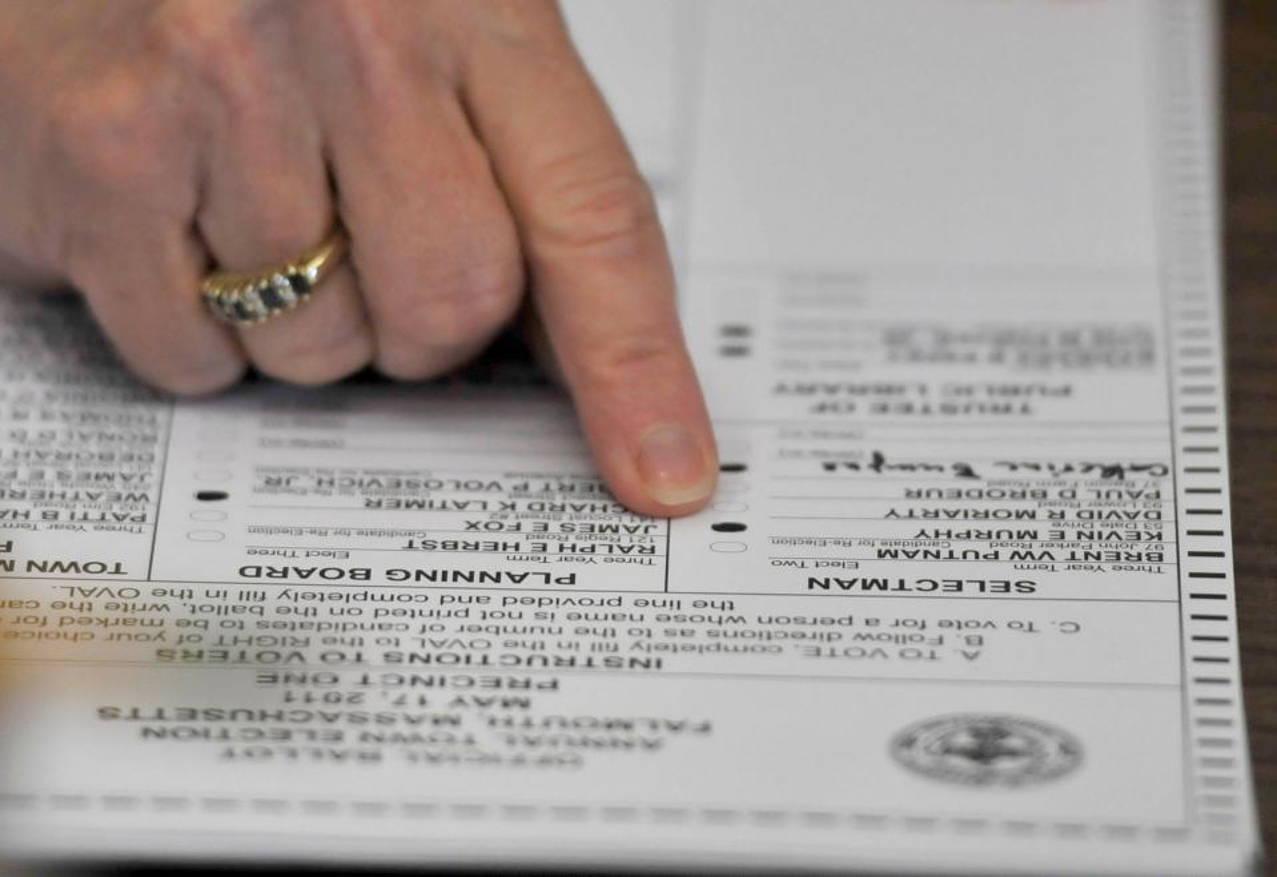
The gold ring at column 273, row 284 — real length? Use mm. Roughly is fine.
20mm
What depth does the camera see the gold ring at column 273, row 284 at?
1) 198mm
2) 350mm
2
